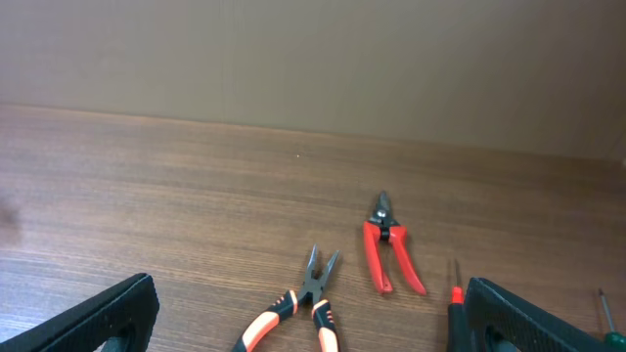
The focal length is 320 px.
Which way, left or right in the image, would the screwdriver at column 455, row 306 be shoved if the pliers at column 284, row 308 were pushed straight into it?
[A] left [B] right
B

Would pushing the screwdriver at column 455, row 306 to the left, as seen from the camera, move it toward the pliers at column 284, row 308?
[A] no [B] yes
B

